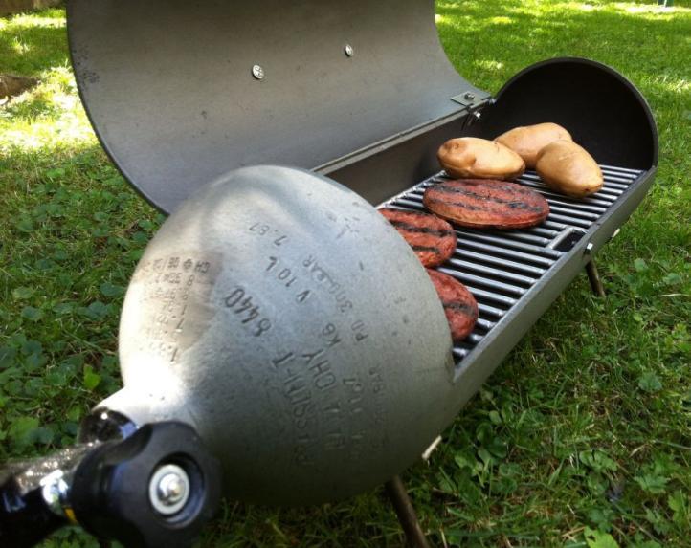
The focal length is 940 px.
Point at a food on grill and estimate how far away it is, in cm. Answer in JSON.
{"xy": [486, 204], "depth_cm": 78.7}
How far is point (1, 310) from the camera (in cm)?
81.7
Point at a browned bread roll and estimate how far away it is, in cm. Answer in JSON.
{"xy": [479, 159], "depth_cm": 84.1}
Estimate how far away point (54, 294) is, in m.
0.846
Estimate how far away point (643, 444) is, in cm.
72.0
